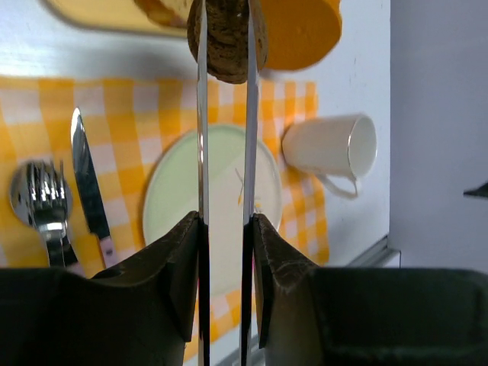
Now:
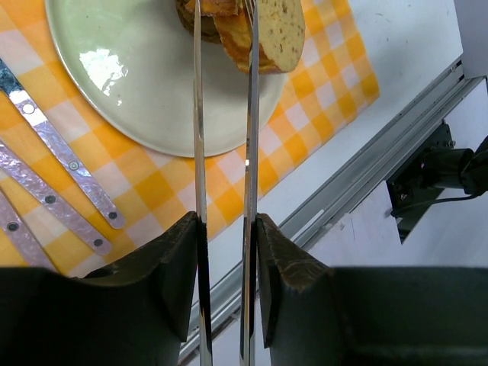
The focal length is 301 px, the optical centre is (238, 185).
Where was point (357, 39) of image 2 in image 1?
[324, 221]
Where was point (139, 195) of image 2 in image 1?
hidden
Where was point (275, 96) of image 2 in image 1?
hidden
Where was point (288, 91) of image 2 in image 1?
hidden
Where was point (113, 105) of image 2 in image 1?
hidden
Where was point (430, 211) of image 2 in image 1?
hidden
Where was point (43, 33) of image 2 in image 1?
[136, 202]
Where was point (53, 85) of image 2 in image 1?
[128, 236]
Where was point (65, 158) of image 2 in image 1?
hidden
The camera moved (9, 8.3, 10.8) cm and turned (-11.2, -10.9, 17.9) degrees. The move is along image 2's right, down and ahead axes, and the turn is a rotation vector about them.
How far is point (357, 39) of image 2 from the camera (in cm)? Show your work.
Match in image 1: (324, 221)
Lens distortion: small
Corrected for the turn = (324, 221) rotated by (11.2, 10.9, -17.9) degrees = (388, 123)
Shift in y = 123 - 39 = 84 px
Pixels from centre = 123 - 185 = -62 px
Depth = (focal length * move down - pixels from centre * move ahead) / shift = (301 * 8.3 - (-62) * 10.8) / 84 = (2498.3 - (-669.6)) / 84 = 3167.9 / 84 = 37.7 cm
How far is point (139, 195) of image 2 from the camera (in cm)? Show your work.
Match in image 1: hidden, so can't triangulate
Depth by eye ~ 24.3 cm
